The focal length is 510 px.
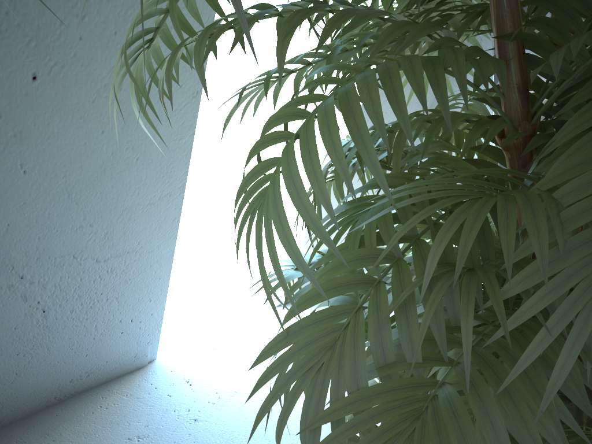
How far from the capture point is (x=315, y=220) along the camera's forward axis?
365 mm

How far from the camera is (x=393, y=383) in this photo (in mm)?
349

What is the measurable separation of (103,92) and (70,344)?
1.07 m

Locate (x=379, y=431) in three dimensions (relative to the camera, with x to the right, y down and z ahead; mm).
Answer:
(53, 133, 325)

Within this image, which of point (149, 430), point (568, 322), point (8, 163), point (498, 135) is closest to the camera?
point (568, 322)

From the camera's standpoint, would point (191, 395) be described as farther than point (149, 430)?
Yes

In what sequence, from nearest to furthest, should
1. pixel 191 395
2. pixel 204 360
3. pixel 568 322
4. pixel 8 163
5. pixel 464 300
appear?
pixel 568 322 → pixel 464 300 → pixel 8 163 → pixel 191 395 → pixel 204 360

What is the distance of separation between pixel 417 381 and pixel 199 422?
1.71 metres

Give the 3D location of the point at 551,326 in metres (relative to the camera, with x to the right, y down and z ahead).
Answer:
(0.16, 0.06, 0.31)

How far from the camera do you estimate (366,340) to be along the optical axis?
68 centimetres

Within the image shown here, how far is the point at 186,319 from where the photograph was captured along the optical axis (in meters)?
2.63

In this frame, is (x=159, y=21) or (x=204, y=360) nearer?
(x=159, y=21)

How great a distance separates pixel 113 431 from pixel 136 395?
0.71 ft

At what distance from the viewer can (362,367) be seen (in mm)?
357

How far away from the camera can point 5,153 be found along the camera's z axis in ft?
3.76

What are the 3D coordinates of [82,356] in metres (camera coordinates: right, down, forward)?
(-0.81, 0.52, 1.96)

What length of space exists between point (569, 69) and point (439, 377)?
30 centimetres

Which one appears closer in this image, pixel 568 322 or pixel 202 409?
pixel 568 322

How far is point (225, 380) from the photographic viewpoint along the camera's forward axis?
2120mm

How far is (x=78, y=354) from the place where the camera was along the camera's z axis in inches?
75.9

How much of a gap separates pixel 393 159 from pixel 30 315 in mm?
1468

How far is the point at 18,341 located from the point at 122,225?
547 mm

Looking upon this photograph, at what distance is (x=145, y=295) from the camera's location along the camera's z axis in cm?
190
